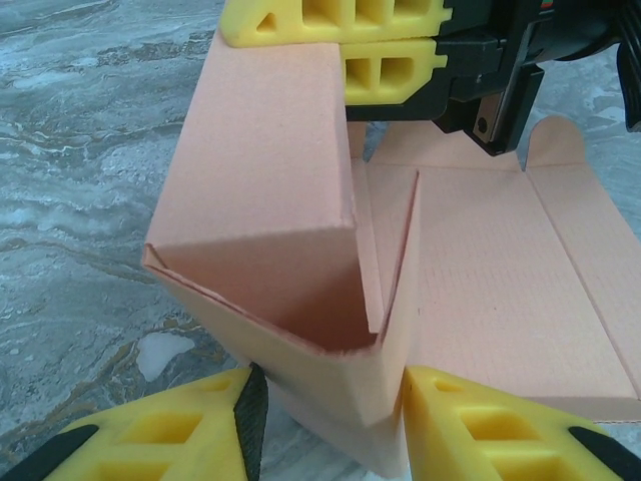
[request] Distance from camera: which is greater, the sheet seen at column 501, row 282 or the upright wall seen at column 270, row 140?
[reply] Between the sheet seen at column 501, row 282 and the upright wall seen at column 270, row 140, the greater distance from the camera belongs to the sheet.
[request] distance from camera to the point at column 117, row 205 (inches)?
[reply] In camera coordinates, the point at column 117, row 205 has a depth of 7.8 in.
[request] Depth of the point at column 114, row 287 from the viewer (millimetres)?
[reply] Looking through the camera, the point at column 114, row 287 is about 170 mm away.
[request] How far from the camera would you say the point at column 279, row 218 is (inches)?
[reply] The point at column 279, row 218 sits 2.6 in from the camera.
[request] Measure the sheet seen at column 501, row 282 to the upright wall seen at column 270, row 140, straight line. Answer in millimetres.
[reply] The estimated distance from the upright wall seen at column 270, row 140 to the sheet seen at column 501, row 282 is 153 mm.
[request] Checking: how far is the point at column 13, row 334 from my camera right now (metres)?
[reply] The z-distance from the camera to the point at column 13, row 334 is 0.153 m.
